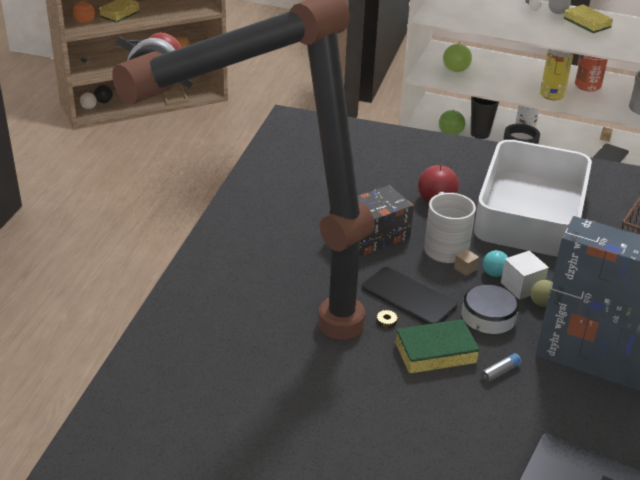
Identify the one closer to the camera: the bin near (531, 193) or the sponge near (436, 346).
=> The sponge.
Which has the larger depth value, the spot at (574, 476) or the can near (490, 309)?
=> The can near (490, 309).
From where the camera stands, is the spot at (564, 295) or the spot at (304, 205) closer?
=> The spot at (564, 295).
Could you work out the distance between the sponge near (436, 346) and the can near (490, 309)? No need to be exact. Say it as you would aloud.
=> Twelve centimetres.
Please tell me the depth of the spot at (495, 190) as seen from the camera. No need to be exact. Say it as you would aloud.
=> One hundred eighty-two centimetres.
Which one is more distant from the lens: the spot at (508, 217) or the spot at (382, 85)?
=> The spot at (382, 85).
